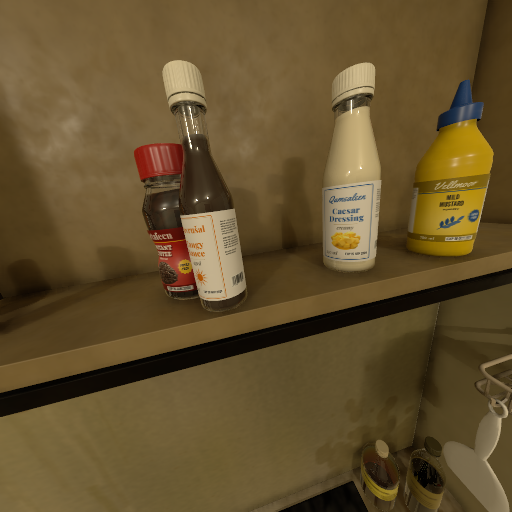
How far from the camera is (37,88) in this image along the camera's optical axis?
22.2 cm

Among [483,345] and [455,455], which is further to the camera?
[483,345]

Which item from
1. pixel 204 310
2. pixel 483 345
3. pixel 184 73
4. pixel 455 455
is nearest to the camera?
pixel 184 73

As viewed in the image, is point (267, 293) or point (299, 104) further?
point (299, 104)

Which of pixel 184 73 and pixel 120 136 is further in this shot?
pixel 120 136

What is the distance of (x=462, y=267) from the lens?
203 millimetres

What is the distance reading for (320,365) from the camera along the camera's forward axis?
0.450 metres

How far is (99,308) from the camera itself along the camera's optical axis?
7.91 inches

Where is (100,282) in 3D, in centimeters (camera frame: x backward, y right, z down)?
(-28.5, -24.4, 4.2)

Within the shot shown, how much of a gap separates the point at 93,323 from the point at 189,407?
1.163ft

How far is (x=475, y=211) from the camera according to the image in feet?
0.650

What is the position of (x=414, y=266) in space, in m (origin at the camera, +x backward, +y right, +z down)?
(-0.206, 0.180, 0.012)

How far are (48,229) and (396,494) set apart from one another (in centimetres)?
101.0

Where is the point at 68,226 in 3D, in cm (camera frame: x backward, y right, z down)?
(-26.5, -27.3, -4.3)

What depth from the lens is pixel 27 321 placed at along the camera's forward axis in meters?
0.192

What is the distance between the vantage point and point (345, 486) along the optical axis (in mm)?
567

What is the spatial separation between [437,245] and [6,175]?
55.1 cm

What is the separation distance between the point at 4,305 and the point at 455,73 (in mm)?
796

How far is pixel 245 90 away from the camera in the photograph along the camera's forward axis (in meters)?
0.266

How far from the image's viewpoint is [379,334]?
46.4 centimetres

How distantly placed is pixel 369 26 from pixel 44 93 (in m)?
0.461

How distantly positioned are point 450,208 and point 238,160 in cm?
27.7

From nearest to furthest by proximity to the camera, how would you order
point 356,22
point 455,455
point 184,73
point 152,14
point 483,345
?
point 184,73 < point 152,14 < point 356,22 < point 455,455 < point 483,345
